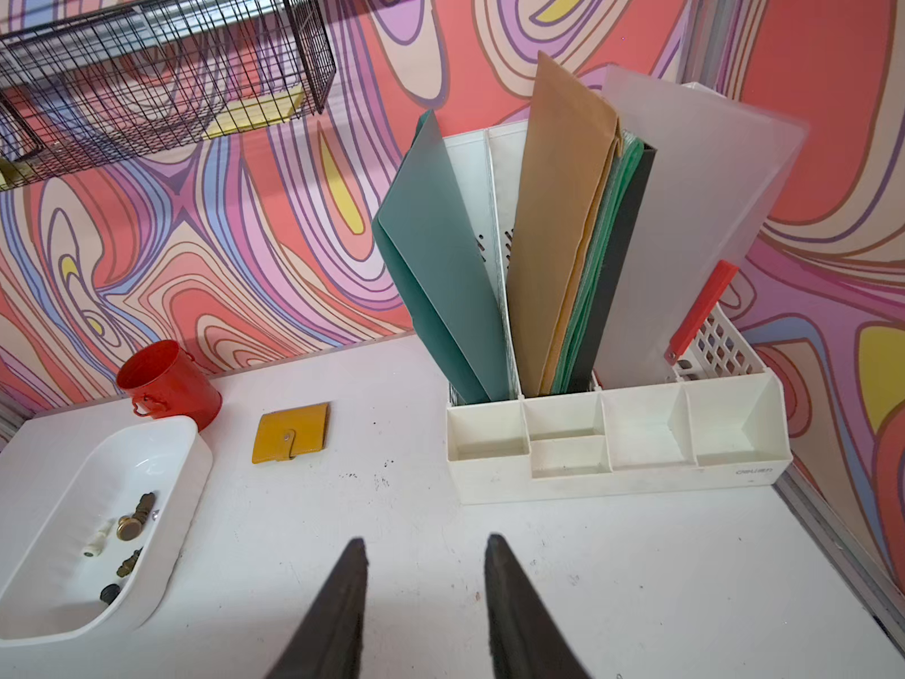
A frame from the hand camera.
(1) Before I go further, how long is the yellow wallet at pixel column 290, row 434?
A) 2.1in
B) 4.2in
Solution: B
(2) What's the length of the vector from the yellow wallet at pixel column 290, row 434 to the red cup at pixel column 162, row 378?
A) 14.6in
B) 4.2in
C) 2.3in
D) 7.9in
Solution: D
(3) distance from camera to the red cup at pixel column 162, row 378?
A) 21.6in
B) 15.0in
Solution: A
